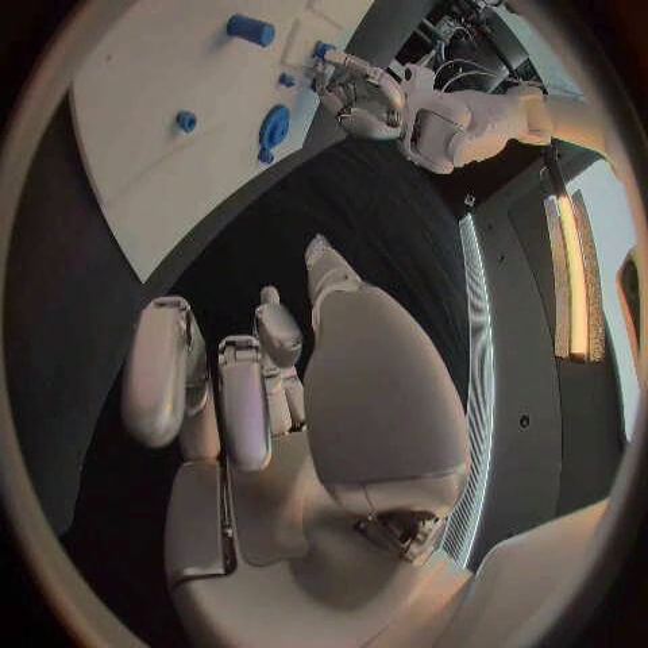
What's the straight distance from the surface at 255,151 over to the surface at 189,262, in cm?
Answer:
roughly 17.5 cm
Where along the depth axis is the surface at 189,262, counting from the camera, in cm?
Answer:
roughly 24.7 cm
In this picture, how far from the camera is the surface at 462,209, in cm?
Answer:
roughly 201.0 cm
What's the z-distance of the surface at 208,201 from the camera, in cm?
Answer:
roughly 20.0 cm
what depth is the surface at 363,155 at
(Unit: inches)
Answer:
roughly 44.5 in
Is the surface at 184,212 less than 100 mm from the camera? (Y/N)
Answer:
N
